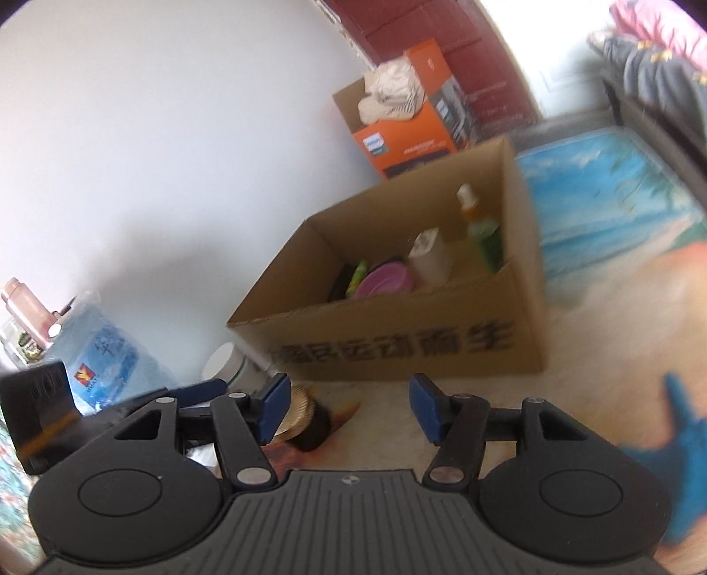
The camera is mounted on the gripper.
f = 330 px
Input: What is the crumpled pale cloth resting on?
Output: The orange box at the back
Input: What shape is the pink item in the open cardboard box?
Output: It is round.
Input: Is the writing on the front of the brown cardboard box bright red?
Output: No, the writing is dark
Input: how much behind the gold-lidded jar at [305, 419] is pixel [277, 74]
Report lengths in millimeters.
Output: 865
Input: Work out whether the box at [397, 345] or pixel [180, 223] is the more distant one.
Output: pixel [180, 223]
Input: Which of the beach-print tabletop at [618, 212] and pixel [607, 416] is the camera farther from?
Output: beach-print tabletop at [618, 212]
